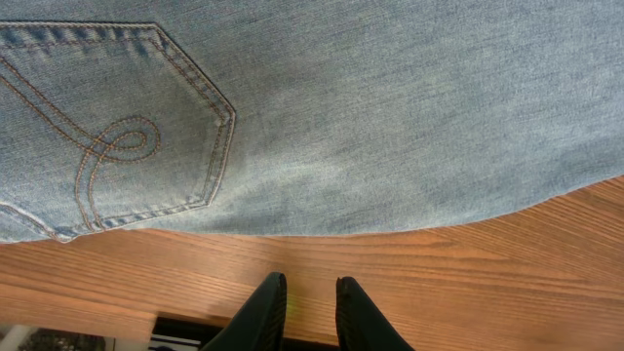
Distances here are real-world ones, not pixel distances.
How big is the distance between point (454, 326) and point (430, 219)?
0.199 metres

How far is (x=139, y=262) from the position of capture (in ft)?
0.958

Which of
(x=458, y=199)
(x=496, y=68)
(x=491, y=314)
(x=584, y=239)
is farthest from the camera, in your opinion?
(x=491, y=314)

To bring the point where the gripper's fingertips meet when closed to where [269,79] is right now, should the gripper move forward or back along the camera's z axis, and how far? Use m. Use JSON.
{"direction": "forward", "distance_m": 0.103}

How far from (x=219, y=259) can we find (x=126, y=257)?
0.085m

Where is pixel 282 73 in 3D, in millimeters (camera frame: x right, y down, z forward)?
(-19, -64, 197)

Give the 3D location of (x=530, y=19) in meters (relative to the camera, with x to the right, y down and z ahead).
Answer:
(0.129, -0.093, 0.185)

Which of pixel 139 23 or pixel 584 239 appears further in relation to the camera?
pixel 584 239

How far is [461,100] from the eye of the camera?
0.697ft

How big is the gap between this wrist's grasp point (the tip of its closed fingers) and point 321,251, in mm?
200

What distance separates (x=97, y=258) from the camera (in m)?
0.287

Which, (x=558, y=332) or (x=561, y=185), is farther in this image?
(x=558, y=332)

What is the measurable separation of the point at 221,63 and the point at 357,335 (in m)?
0.176

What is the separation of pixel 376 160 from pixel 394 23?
0.089 m

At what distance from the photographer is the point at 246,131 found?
0.208m

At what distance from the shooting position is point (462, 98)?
212 mm

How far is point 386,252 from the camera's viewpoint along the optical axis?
0.977 ft

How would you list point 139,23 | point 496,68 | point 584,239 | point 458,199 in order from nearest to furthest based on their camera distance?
point 139,23, point 496,68, point 458,199, point 584,239

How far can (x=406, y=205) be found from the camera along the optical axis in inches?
9.92

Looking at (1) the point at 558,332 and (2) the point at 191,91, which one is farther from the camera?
(1) the point at 558,332

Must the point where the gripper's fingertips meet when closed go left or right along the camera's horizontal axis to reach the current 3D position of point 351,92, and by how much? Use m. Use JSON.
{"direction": "right", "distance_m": 0.026}

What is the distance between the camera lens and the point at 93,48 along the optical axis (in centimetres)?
18.0

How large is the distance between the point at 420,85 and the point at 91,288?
1.154ft

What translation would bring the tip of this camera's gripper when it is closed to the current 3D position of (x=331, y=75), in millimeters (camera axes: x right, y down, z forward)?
(12, -97, 103)

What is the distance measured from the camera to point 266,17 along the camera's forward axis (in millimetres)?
179

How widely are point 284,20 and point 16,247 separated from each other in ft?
0.991

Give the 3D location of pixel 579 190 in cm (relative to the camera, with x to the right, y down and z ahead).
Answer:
(22.5, 1.2, 26.4)
